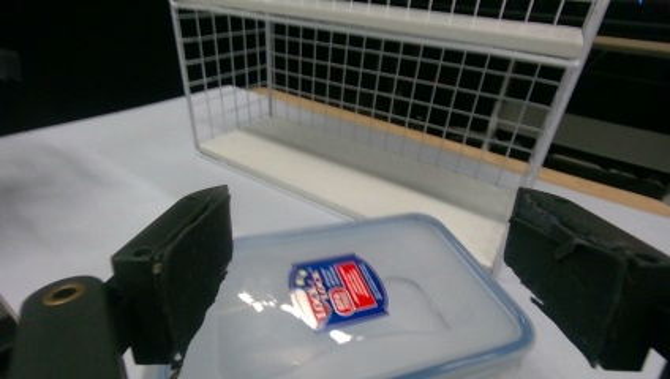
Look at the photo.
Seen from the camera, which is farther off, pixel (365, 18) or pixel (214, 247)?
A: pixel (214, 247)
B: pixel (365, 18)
B
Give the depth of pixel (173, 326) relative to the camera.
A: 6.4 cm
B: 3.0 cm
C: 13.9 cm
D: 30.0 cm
A
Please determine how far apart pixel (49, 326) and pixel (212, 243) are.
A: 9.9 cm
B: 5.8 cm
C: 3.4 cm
C
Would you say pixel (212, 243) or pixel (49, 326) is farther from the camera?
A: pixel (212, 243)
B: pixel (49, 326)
A
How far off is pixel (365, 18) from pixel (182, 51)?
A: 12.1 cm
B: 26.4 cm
B
